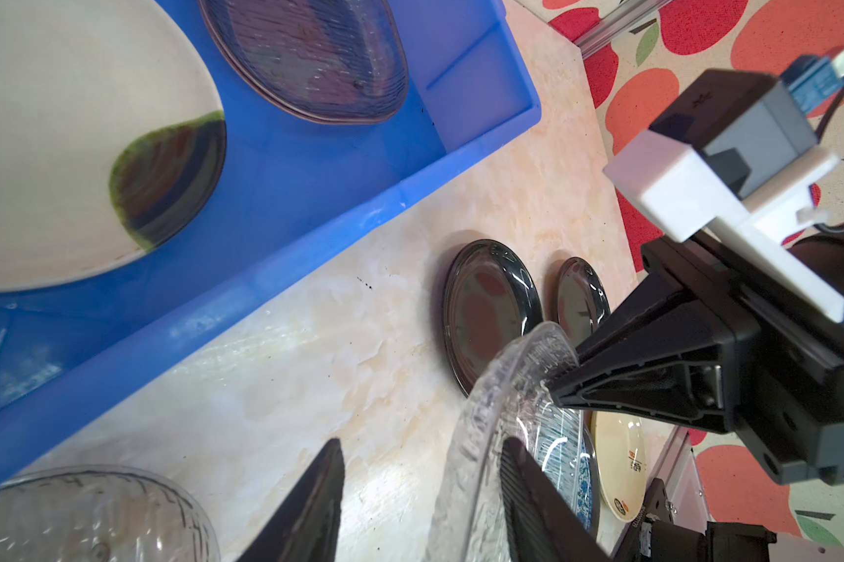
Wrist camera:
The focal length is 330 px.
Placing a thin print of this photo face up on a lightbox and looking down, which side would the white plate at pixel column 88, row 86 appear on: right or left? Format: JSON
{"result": "left"}
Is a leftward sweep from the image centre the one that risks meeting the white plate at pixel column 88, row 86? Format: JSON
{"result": "yes"}
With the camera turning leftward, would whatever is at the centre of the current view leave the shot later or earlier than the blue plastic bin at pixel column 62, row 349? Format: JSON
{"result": "earlier"}
